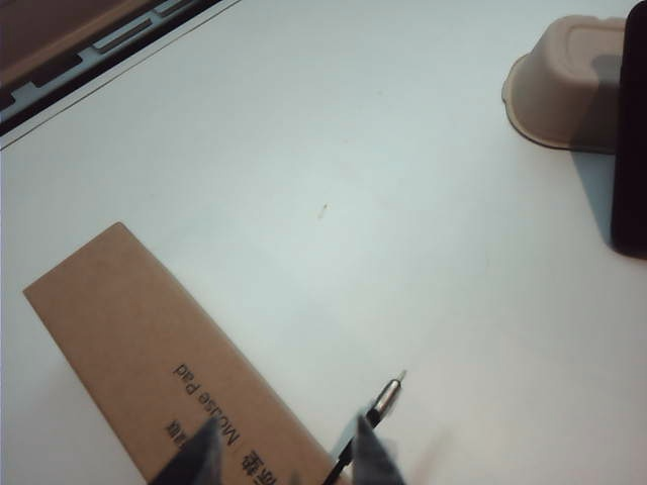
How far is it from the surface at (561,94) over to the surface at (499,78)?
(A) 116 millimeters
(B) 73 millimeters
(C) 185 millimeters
B
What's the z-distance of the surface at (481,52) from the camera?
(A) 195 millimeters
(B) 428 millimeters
B
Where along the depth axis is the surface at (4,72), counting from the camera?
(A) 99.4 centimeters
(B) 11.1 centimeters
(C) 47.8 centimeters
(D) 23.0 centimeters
C
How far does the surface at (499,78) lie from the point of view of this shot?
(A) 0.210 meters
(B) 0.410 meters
B
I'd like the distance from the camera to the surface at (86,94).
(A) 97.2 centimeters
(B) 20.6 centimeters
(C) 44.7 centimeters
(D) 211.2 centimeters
C
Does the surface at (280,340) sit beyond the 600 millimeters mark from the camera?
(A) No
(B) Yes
A
